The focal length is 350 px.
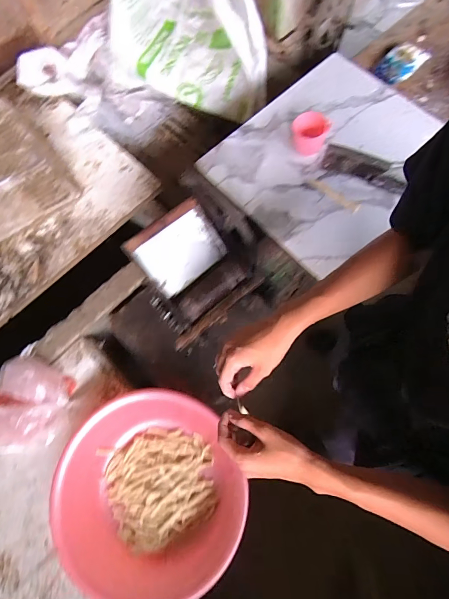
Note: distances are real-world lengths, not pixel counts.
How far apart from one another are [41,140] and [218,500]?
3.931 ft

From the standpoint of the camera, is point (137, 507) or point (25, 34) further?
point (25, 34)

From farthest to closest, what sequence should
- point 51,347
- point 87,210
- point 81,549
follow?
point 87,210, point 51,347, point 81,549

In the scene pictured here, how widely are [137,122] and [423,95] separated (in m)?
1.024

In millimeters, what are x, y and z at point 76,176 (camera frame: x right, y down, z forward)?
(-484, -403, 1137)

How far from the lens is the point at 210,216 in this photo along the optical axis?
74.4 cm

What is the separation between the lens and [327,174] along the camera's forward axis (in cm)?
80.0

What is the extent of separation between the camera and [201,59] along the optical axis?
1239mm

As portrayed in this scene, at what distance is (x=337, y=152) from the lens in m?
0.815

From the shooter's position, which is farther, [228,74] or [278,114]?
[228,74]

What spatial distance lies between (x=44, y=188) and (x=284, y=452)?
1003 mm

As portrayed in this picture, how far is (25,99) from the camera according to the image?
1240mm

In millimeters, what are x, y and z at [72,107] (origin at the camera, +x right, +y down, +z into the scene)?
(-546, -693, 1245)

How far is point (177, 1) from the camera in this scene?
1.292 m

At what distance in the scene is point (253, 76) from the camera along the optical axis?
1.166 meters

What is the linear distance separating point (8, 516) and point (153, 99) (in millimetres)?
1433

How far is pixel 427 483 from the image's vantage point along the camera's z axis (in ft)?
1.374

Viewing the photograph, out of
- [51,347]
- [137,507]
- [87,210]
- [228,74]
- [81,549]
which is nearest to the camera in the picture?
[81,549]

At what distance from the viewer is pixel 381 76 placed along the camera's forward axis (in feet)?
2.817

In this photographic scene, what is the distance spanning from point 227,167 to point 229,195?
84 mm

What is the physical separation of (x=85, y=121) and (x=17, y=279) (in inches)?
23.62

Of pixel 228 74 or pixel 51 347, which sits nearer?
pixel 51 347

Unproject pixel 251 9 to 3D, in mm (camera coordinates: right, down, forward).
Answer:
(81, -870, 1026)
